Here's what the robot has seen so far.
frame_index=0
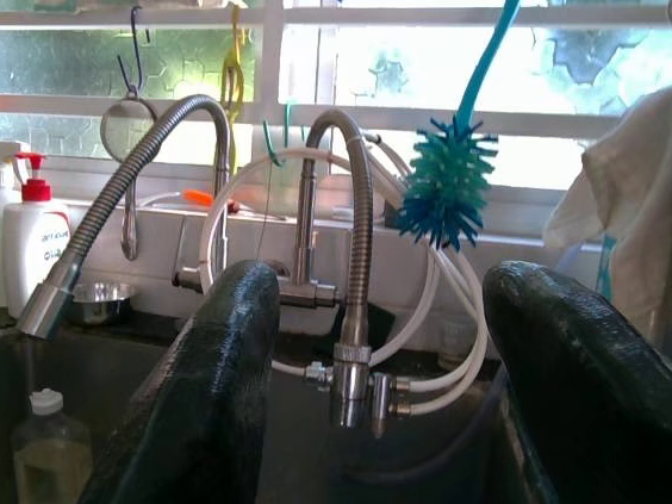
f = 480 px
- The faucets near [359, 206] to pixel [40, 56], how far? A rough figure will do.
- Around 538 mm.
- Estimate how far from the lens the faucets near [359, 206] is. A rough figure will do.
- Around 327 mm.
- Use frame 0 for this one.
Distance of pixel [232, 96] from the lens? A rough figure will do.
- Around 528 mm.
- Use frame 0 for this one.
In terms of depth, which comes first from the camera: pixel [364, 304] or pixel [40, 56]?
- Pixel [364, 304].
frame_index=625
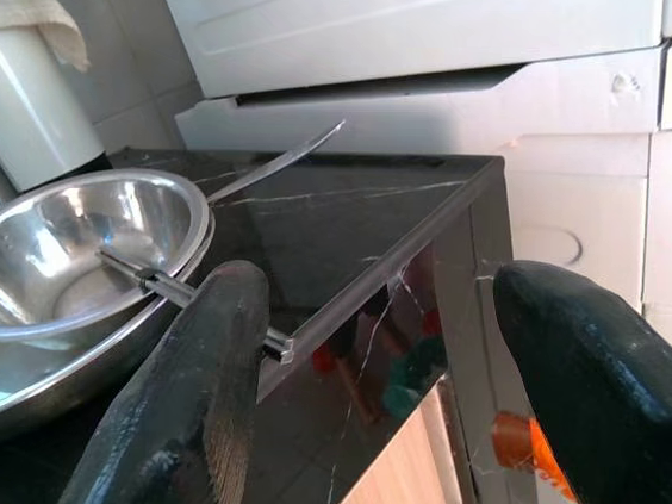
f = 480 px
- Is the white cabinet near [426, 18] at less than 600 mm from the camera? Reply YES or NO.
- YES.
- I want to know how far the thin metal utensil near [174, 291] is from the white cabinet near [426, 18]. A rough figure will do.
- Around 273 mm.
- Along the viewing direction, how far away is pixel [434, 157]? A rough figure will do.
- Around 335 mm.
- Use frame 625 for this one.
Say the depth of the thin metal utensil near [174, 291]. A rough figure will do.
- Around 193 mm.
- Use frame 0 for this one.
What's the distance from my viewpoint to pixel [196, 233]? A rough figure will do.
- Around 548 mm.
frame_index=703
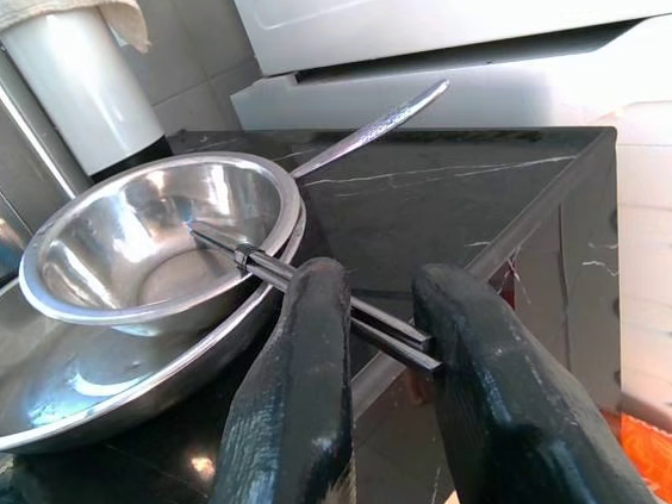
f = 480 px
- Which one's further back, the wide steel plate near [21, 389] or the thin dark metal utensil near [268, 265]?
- The wide steel plate.
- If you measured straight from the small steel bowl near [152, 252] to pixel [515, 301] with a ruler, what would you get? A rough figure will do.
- Around 192 mm.
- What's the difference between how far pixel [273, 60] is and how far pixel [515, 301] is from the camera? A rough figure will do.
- Around 297 mm.
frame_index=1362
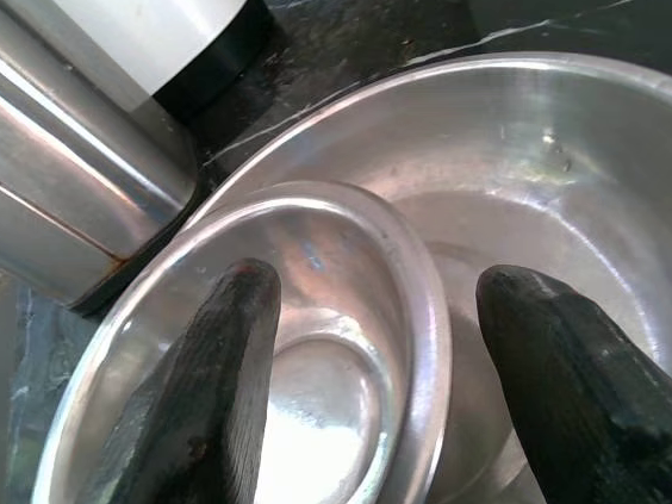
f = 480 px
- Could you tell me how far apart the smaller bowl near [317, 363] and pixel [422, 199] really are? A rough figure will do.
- Around 68 mm.
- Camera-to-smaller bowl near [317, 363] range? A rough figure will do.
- Around 147 mm.
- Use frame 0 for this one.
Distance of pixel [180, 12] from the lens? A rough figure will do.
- Around 533 mm.
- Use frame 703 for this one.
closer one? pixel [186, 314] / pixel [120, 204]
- Pixel [186, 314].
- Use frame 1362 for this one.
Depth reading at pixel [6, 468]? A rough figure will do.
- Around 228 mm.
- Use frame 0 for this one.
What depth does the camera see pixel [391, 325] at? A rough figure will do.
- Around 493 mm.
